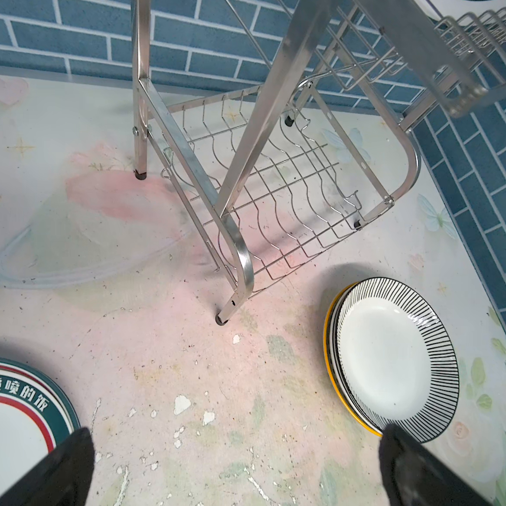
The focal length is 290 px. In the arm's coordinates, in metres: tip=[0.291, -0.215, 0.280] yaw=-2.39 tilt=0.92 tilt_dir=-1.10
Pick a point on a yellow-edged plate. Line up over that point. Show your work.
Yellow-edged plate: pixel (326, 346)
Where the gripper would land: (155, 408)
Gap right in the image ~ 0.206 m
Gap up in the image ~ 0.066 m
Image right, in the arm's axes = (cos(yaw), sin(yaw)) = (cos(-2.39), sin(-2.39)) = (-0.731, -0.683)
Image up, in the arm's axes = (-sin(yaw), cos(yaw)) = (0.683, -0.731)
Move = gap right * image right + gap up * image up = 0.206 * (-0.731, -0.683) + 0.066 * (0.683, -0.731) = (-0.106, -0.189) m
Goal = tip + move = (0.291, -0.215) + (-0.106, -0.189) = (0.185, -0.404) m
Length of the move = sqrt((-0.106)**2 + (-0.189)**2) = 0.217 m
Lined up already (within 0.02 m)? 0.217 >= 0.02, so no
